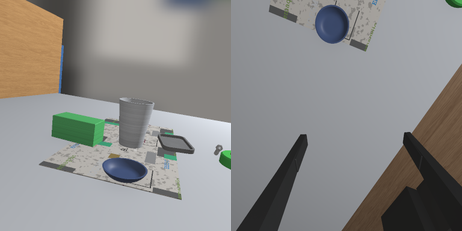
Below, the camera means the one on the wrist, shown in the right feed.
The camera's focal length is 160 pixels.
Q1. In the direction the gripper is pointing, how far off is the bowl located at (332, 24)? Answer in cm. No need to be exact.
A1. 28 centimeters

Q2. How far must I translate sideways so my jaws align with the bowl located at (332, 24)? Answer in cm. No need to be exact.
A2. left: 4 centimeters

